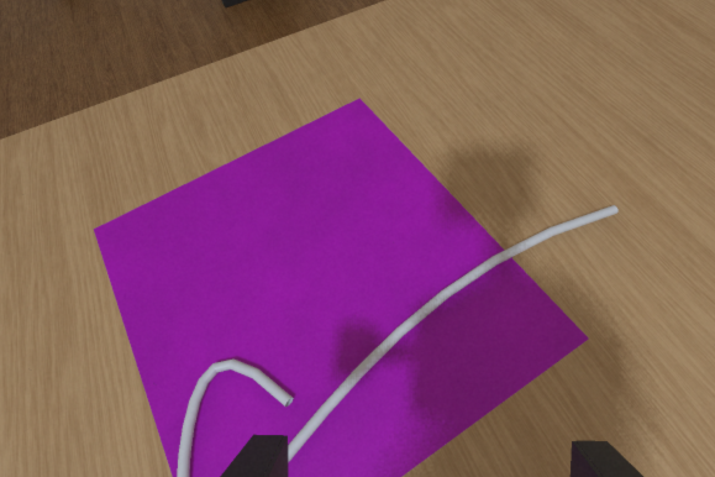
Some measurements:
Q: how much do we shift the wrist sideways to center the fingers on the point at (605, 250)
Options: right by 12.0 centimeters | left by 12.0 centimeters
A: right by 12.0 centimeters
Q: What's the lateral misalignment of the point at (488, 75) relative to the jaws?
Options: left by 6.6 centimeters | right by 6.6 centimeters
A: right by 6.6 centimeters
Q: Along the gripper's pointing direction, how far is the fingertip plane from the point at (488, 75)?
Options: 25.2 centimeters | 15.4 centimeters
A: 25.2 centimeters
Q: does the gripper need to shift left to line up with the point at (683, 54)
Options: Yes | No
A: No
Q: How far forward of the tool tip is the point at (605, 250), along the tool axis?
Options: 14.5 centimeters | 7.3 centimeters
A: 14.5 centimeters
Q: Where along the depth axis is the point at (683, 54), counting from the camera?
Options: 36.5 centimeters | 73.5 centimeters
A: 36.5 centimeters
